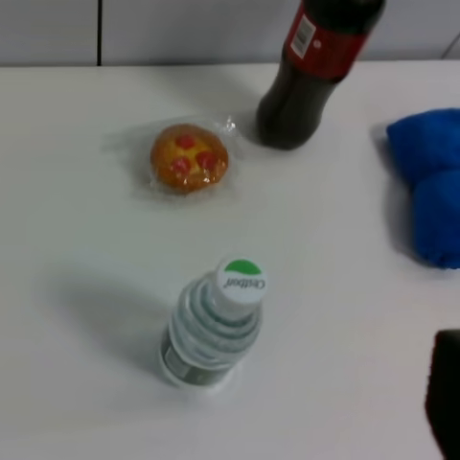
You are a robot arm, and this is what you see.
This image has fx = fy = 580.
Suppose a light puff of air blows the pastry slightly toward the camera's left. Do the pastry and the cola bottle located at (331,29) end up further apart or closer together?
further apart
Approaching the pastry to sweep it apart from the cola bottle located at (331,29): come at it from the left or right, in camera terms?
right
